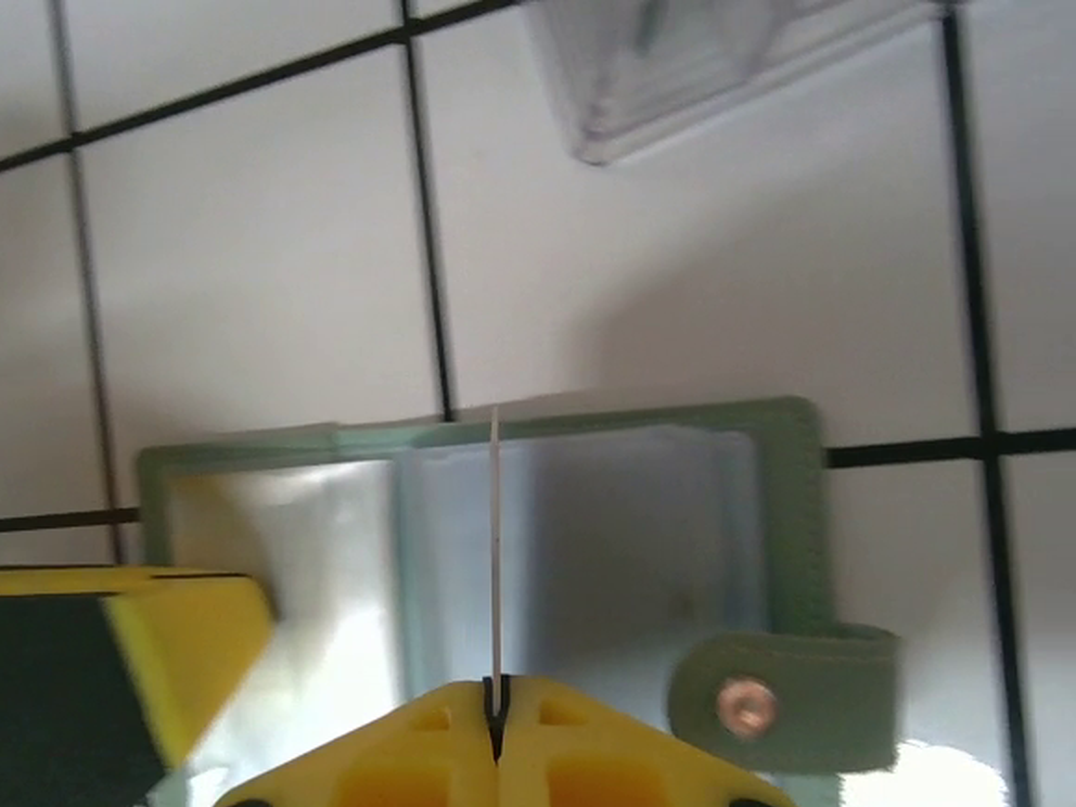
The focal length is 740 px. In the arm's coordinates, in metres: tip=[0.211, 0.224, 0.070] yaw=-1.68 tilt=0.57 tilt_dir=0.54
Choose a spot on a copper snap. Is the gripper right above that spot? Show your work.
Copper snap: at (744, 705)
Where the gripper would land: (599, 619)
Offset right in the picture ≈ 0.027 m
Offset up in the picture ≈ -0.012 m
Picture right, in the arm's axes = (cos(yaw), sin(yaw)) = (cos(-1.68), sin(-1.68)) = (-0.109, -0.994)
Picture up, in the arm's axes = (-sin(yaw), cos(yaw)) = (0.994, -0.109)
Move = offset right × picture right + offset up × picture up = 0.027 × (-0.109, -0.994) + (-0.012) × (0.994, -0.109) = (-0.015, -0.026) m
Goal = tip + move = (0.211, 0.224) + (-0.015, -0.026) = (0.196, 0.198) m
Length of the move = √((-0.015)² + (-0.026)²) = 0.030 m
Lined up (within 0.02 m)? 0.030 ≥ 0.02, so no
